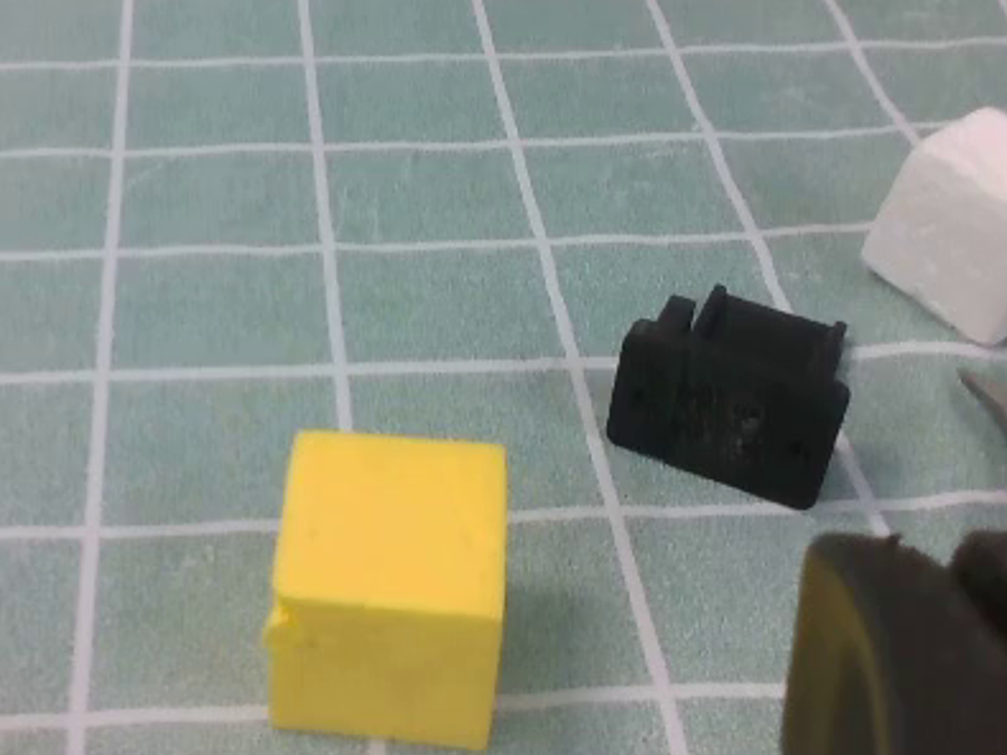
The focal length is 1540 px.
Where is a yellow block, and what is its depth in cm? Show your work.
Position in the image: (386, 618)
Edges: (371, 734), (403, 440)
Size in pixels = √((403 − 371)² + (734 − 440)²) = 296 px
Physical size ≈ 4.7 cm
Depth = focal length × physical size / size in pixels = 1540 × 4.7 / 296 = 24.5 cm
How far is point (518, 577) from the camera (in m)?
0.275
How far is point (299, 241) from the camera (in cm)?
34.8
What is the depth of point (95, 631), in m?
0.265
